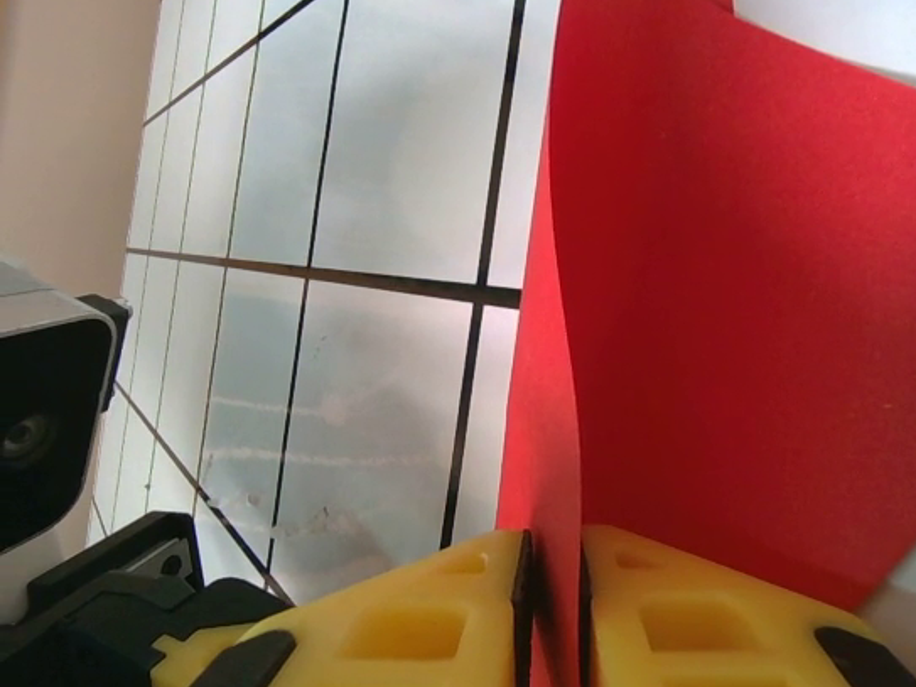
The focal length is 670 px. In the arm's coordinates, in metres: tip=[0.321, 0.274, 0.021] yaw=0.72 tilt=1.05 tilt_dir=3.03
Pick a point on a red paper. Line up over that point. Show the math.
Red paper: at (812, 265)
Going straight down, the gripper lands at: (553, 562)
Gap right in the image ≈ 0.037 m
Gap up in the image ≈ 0.036 m
Image right, in the arm's axes = (cos(yaw), sin(yaw)) = (cos(0.72), sin(0.72)) = (0.752, 0.659)
Image up, in the arm's axes = (-sin(yaw), cos(yaw)) = (-0.659, 0.752)
Move = gap right * image right + gap up * image up = 0.037 * (0.752, 0.659) + 0.036 * (-0.659, 0.752) = (0.004, 0.051) m
Target = tip + move = (0.321, 0.274) + (0.004, 0.051) = (0.325, 0.325) m
Length of the move = sqrt(0.004^2 + 0.051^2) = 0.051 m
Lined up before the move (within 0.02 m)? 0.051 >= 0.02, so no
